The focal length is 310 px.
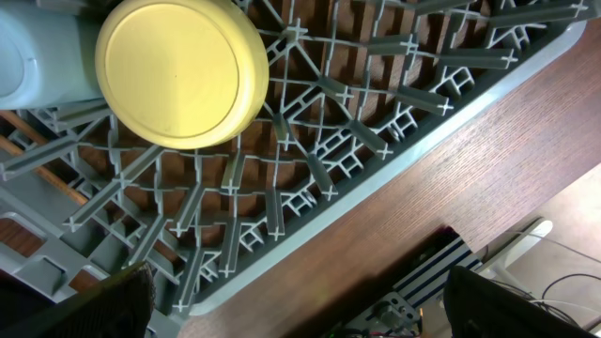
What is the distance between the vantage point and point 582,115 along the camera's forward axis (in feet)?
1.13

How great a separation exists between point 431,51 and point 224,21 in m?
0.20

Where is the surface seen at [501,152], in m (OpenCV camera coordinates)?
(0.236, -0.018, 0.350)

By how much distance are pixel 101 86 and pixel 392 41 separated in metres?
0.20

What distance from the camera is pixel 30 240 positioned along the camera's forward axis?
0.796 feet

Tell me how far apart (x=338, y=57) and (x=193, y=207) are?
0.630ft

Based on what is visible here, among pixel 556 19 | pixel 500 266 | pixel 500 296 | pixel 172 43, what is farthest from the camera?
pixel 500 266

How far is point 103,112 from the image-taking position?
263 mm

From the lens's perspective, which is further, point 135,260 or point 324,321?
point 324,321

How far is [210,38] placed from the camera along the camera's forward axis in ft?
0.61

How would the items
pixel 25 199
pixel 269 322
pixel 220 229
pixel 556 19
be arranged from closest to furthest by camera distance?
pixel 556 19, pixel 25 199, pixel 220 229, pixel 269 322

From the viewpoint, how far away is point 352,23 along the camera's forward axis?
280 mm

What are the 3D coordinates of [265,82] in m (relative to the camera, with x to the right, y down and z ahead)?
(-0.024, -0.063, 0.223)

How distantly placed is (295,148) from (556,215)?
1223 mm

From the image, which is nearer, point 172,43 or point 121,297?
point 121,297

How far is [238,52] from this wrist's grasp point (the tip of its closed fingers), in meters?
0.15

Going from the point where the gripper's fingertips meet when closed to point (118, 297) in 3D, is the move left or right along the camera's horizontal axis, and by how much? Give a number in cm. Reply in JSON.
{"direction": "left", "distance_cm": 4.6}

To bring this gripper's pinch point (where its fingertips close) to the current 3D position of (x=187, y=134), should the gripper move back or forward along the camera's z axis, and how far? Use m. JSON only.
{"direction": "forward", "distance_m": 0.110}

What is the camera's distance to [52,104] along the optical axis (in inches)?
7.82

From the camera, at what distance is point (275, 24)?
0.882ft

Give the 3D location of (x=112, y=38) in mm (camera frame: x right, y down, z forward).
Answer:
(-111, -78, 181)

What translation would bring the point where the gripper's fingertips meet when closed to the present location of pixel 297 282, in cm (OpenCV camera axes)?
(-0.1, 10.9, 28.7)

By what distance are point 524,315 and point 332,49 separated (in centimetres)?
25.1

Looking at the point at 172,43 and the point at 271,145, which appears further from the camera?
the point at 271,145

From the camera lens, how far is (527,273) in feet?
3.80

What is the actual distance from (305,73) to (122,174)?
0.575 feet

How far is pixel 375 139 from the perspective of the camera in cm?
25.2
